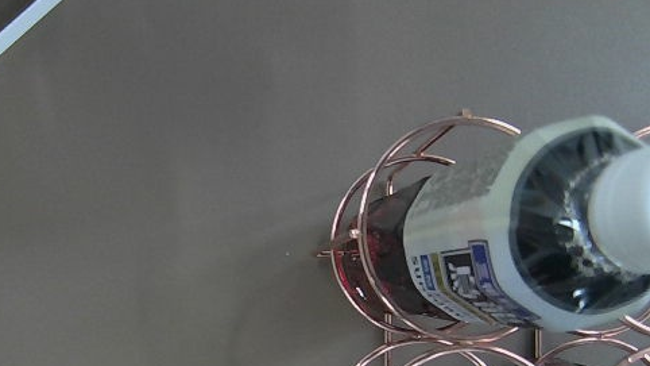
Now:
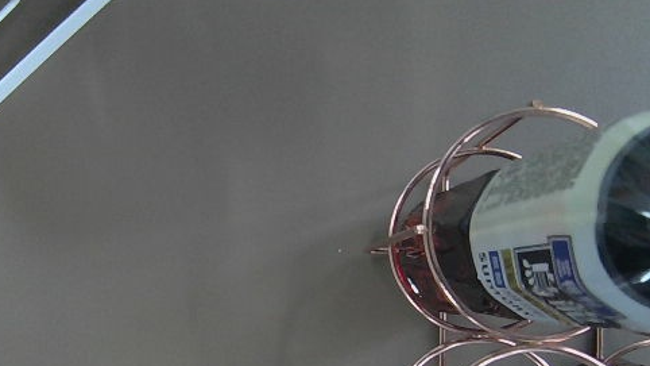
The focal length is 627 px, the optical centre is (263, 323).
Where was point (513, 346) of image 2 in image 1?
[449, 346]
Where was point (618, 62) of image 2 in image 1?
[554, 72]
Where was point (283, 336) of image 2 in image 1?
[232, 338]
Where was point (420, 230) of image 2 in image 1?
[354, 234]
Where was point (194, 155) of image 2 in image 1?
[143, 159]
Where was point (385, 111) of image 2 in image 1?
[330, 117]
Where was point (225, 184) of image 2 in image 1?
[174, 187]
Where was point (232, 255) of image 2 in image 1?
[181, 258]
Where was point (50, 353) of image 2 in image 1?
out of view
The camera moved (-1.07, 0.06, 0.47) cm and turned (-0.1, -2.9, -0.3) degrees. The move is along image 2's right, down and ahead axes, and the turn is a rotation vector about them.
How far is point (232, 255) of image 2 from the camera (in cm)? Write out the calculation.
Match in image 1: (181, 258)
Lens distortion: small
Without the rotation = (181, 258) rotated by (0.1, 2.9, 0.3) degrees = (213, 257)
Parallax in x = 213 - 232 = -19 px
Pixels from centre = 213 - 263 = -50 px
Depth = (focal length * move right - pixels from centre * move ahead) / parallax = (627 * (-1.07) - (-50) * 0.47) / (-19) = (-670.89 - (-23.5)) / (-19) = -647.39 / (-19) = 34.1 cm
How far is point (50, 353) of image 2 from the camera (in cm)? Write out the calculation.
Match in image 1: out of view, so can't triangulate
Depth ~ 33.6 cm
